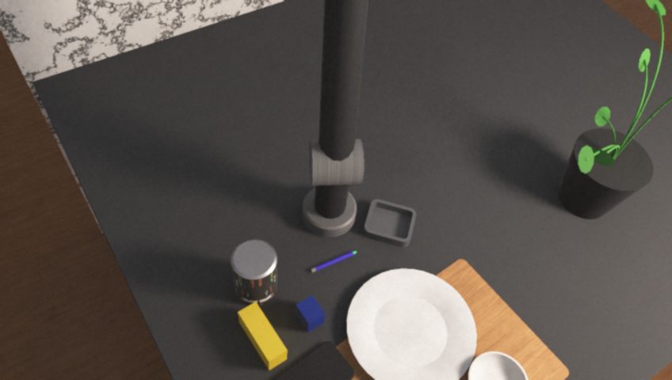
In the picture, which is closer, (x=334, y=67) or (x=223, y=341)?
(x=334, y=67)

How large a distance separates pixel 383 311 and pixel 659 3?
0.70 metres

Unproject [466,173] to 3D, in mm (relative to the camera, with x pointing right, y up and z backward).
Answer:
(273, 34, -1200)

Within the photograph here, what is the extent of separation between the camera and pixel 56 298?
1639 millimetres

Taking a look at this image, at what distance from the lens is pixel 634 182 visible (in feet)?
3.44

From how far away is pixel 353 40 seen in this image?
80.2 centimetres

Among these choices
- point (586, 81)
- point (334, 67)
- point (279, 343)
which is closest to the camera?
point (334, 67)

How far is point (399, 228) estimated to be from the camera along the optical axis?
110.6cm

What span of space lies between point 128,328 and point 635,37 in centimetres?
158.4

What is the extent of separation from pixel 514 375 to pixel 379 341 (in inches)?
8.99

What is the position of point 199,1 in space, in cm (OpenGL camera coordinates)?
(-31.9, 43.9, -133.5)

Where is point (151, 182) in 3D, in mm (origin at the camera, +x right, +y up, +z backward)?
(-362, 15, -1124)

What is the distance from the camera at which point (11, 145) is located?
76.02 inches

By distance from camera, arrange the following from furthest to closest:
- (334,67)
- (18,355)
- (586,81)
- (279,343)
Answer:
(18,355) → (586,81) → (279,343) → (334,67)

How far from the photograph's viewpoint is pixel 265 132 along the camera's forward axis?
1.22 meters

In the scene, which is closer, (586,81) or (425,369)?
(425,369)

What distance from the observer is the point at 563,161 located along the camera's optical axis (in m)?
1.24

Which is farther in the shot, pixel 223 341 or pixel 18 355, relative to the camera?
pixel 18 355

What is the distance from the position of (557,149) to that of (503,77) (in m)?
0.23

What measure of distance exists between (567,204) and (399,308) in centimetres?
42.3

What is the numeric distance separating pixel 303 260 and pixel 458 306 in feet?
0.95

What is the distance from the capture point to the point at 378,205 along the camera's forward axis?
3.689ft

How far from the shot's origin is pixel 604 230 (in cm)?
114.5
